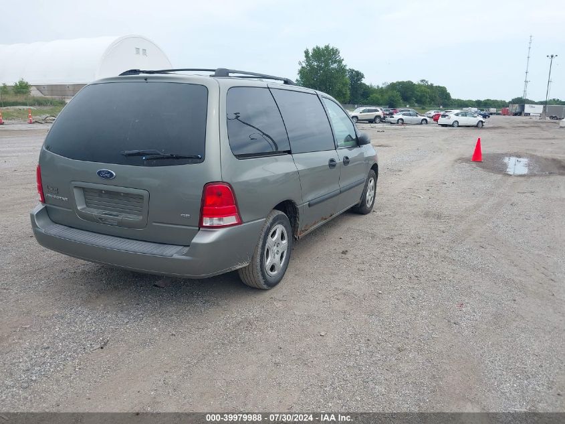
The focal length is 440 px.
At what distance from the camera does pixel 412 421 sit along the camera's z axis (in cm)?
255

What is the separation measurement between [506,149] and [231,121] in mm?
17143

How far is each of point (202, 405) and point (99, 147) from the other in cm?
223

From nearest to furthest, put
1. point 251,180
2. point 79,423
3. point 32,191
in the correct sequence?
point 79,423 → point 251,180 → point 32,191

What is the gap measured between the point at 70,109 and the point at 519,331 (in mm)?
4325

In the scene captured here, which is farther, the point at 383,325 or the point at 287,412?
the point at 383,325

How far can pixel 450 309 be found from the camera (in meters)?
3.94

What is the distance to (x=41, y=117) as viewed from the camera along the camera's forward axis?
3316 centimetres

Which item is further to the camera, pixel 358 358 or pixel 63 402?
pixel 358 358

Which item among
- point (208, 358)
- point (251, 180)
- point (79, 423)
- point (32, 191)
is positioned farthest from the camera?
point (32, 191)

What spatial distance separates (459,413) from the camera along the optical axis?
2645 mm

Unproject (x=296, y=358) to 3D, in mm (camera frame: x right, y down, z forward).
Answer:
(100, 1043, 3135)

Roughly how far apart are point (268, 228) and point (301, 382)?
4.91 ft

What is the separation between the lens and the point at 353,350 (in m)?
3.25

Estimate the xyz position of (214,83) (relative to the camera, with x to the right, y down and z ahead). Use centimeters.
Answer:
(-56, -107, 366)

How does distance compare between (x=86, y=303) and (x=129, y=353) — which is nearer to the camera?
(x=129, y=353)

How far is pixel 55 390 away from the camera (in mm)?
2717

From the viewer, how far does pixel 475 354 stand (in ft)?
10.7

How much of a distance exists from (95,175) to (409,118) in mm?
45053

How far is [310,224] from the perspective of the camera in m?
4.91

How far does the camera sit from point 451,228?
6508 mm

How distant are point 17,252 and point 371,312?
13.2 ft

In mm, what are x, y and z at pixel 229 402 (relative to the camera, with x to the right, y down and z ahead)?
(-319, 1151, 2658)
